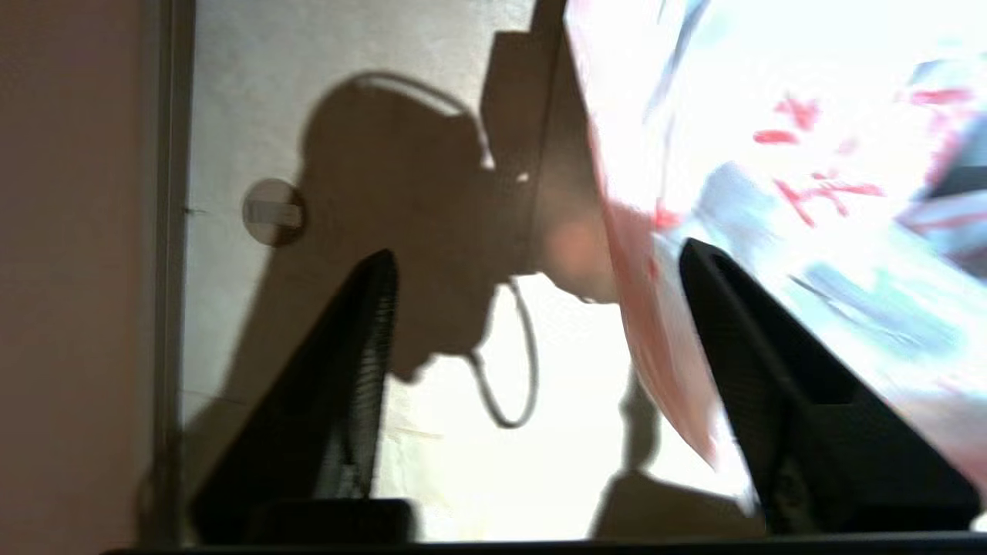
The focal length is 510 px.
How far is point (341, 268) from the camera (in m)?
0.46
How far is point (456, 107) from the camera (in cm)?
42.5
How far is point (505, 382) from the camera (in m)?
0.46
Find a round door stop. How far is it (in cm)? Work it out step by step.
Position in the image: (270, 212)
Opposite edges: (274, 178), (274, 247)
Apparent span = 247 - 178 = 69 px
Real span ~ 6.2 cm
Depth = focal length * real span / apparent span = 510 * 6.2 / 69 = 45.8 cm
